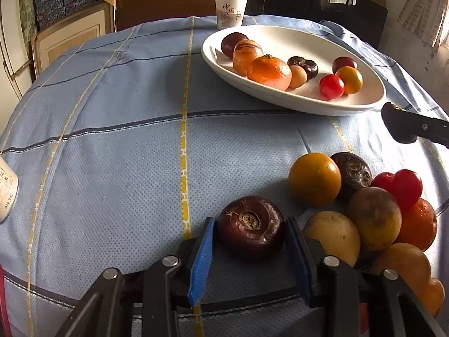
[request] Splitting the picture with one vertical line so the dark purple-brown fruit at (250,225) and the tan fruit at (336,233) land on different sides, which side gets the dark purple-brown fruit at (250,225): left or right?
[reply] left
[request] If this photo were rotated 90 degrees clockwise, would the tan fruit at (336,233) be below or above the dark purple-brown fruit at (250,225)?
[reply] below
[request] Suppose a depth sensor read the white paper cup at (229,4) as exactly as far away as the tan fruit at (336,233), and the reading for the tan fruit at (336,233) was accurate. Was the reading for the white paper cup at (229,4) too low or too high?
[reply] too low
[request] Suppose a depth sensor read the tan fruit at (336,233) as exactly as far away as the white paper cup at (229,4), and the reading for the white paper cup at (229,4) was accurate. Was the reading for the tan fruit at (336,233) too high or too low?
[reply] too high
